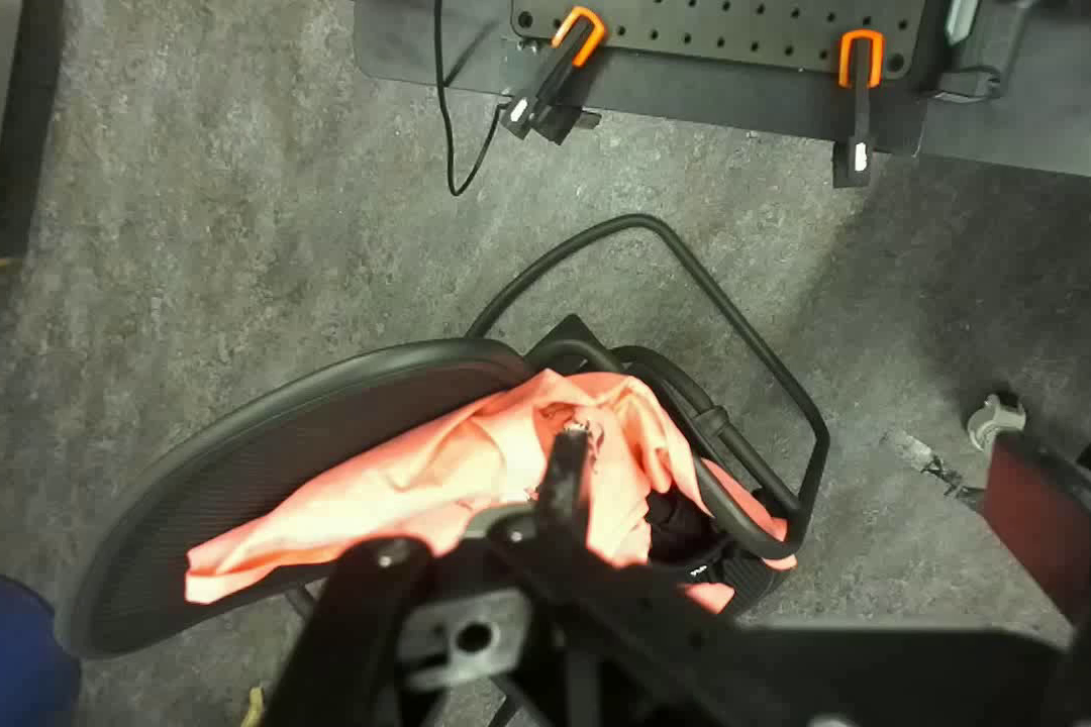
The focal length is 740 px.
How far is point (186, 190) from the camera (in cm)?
167.9
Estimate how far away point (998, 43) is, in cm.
50.0
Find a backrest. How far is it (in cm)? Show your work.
Location: (234, 471)
Opposite edges: (56, 624), (516, 353)
Apparent span = sqrt((516 - 56)^2 + (624 - 353)^2) = 534 px
Actual span: about 48.8 cm
Distance = focal length * actual span / apparent span = 740 * 48.8 / 534 = 67.6 cm
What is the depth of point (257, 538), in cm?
66.0
